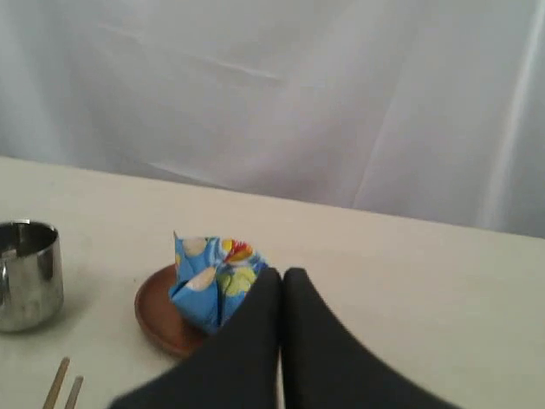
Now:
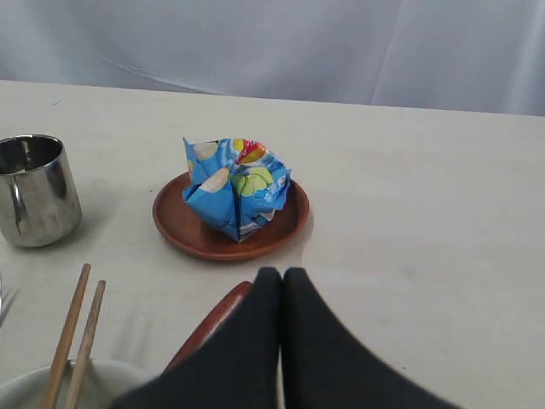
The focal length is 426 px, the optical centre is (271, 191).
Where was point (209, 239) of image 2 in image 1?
[188, 336]
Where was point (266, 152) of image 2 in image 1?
[253, 253]
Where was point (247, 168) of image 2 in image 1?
[233, 267]
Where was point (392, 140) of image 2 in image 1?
[372, 246]
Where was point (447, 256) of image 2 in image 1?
[422, 371]
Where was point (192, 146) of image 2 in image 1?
[182, 241]
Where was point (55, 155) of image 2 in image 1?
[49, 242]
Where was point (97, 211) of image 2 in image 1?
[79, 297]
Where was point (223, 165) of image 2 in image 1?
[211, 264]
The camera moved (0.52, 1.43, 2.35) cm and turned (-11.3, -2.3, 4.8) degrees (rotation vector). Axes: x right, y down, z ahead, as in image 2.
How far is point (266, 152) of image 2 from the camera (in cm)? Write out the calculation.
In image 1: (253, 253)
Lens distortion: small
With the camera's turn undone = (253, 253) rotated by (11.3, 2.3, -4.8) degrees = (272, 169)
Parallax in y = 169 - 152 = 17 px
Pixels from centre = 169 - 191 = -22 px
Depth = (focal length * move down - pixels from centre * move ahead) / parallax = (426 * 1.43 - (-22) * 2.35) / 17 = (609.18 - (-51.7)) / 17 = 660.88 / 17 = 38.9 cm
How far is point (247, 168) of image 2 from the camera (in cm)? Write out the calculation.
In image 1: (233, 267)
Lens distortion: small
With the camera's turn undone = (233, 267) rotated by (11.3, 2.3, -4.8) degrees = (254, 184)
Parallax in y = 184 - 168 = 16 px
Pixels from centre = 184 - 191 = -7 px
Depth = (focal length * move down - pixels from centre * move ahead) / parallax = (426 * 1.43 - (-7) * 2.35) / 16 = (609.18 - (-16.45)) / 16 = 625.63 / 16 = 39.1 cm
